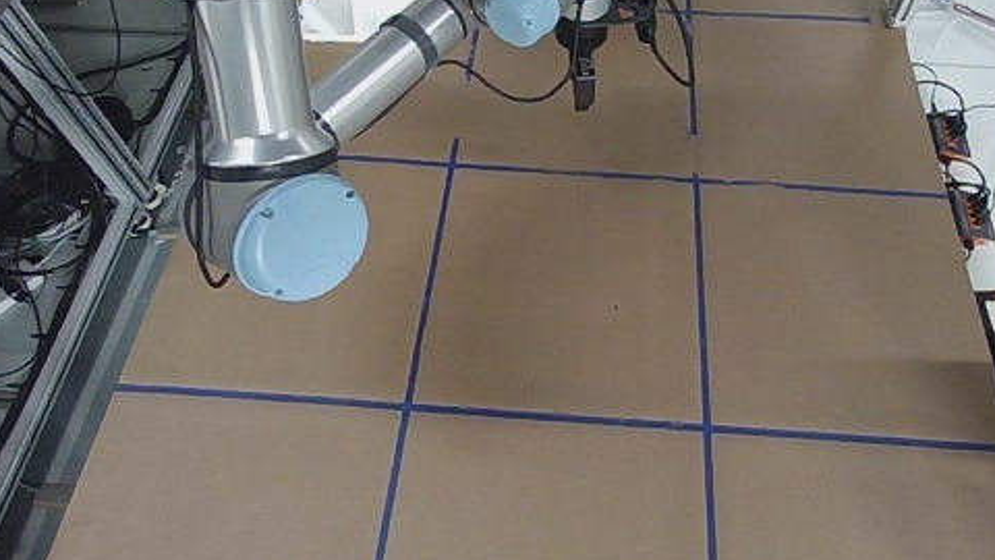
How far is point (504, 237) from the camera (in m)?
1.175
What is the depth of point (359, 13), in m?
1.388
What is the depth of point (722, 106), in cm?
132.6
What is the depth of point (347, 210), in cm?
67.6
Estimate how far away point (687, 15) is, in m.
1.461
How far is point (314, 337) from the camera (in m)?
1.082
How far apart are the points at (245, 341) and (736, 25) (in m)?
1.012
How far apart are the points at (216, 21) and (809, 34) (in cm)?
112.3
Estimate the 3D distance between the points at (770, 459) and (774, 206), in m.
0.401
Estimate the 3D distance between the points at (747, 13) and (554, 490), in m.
0.953
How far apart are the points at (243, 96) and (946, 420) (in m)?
0.945
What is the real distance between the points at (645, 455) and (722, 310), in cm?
24.1
